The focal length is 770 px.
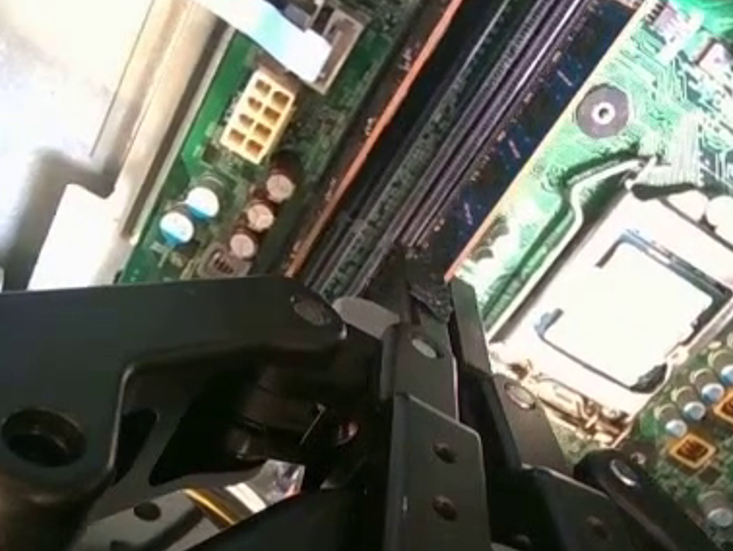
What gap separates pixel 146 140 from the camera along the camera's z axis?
20.1cm

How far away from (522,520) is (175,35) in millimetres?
146

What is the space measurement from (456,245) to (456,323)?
0.053 m

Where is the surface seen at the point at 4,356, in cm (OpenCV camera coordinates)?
(-3.6, 0.8, 7.8)

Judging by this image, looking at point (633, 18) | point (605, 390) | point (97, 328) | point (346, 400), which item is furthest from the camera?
point (605, 390)

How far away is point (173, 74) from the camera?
19.5cm

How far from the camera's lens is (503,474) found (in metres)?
0.104

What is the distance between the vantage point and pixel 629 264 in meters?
0.192

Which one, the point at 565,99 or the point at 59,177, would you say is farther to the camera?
the point at 59,177

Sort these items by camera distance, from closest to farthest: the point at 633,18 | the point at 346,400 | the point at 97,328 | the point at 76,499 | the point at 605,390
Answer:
the point at 76,499
the point at 97,328
the point at 346,400
the point at 633,18
the point at 605,390

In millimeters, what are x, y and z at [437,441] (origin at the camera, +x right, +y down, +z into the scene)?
(9, 21, 94)

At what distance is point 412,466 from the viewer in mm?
86

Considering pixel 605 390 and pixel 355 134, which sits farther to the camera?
pixel 605 390

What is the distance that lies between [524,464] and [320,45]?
9.2cm

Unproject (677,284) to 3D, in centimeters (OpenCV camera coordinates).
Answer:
(8.0, 0.2, 19.3)

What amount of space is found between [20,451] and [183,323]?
0.097ft

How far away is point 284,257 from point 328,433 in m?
0.082

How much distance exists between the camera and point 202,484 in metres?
0.105

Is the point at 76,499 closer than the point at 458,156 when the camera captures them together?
Yes

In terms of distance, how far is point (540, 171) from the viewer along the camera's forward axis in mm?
185

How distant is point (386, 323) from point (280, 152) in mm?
65

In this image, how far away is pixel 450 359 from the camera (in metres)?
0.123

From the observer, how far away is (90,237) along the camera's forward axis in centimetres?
21.0
